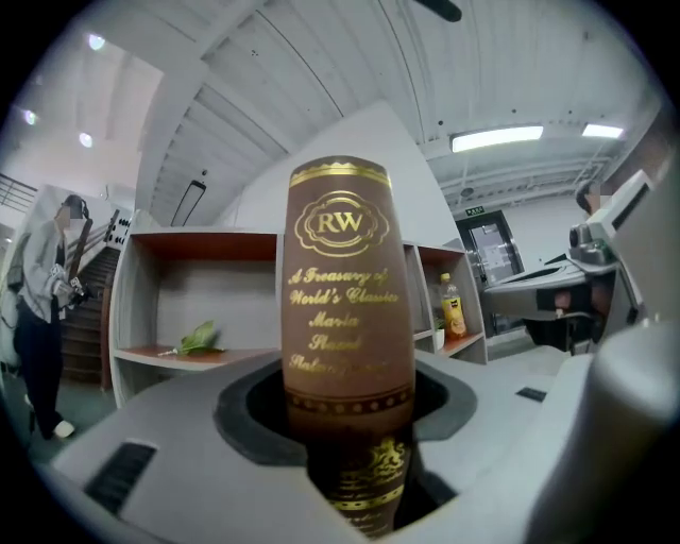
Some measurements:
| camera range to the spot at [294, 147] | 1.3 meters |
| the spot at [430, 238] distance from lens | 0.6 meters |
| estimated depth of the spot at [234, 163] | 1.5 meters |
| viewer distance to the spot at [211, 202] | 1.9 meters |
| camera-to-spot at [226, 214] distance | 1.9 meters |
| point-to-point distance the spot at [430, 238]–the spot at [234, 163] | 2.1 meters |
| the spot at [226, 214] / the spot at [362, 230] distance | 2.6 meters |
